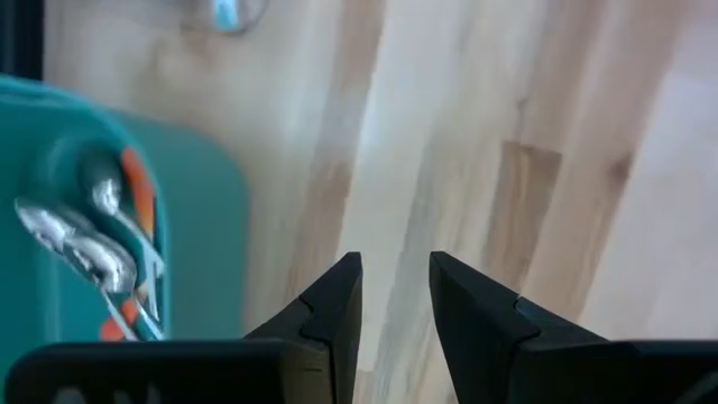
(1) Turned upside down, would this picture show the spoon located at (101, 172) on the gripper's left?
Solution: No.
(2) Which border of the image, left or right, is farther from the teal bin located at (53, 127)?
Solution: Right.
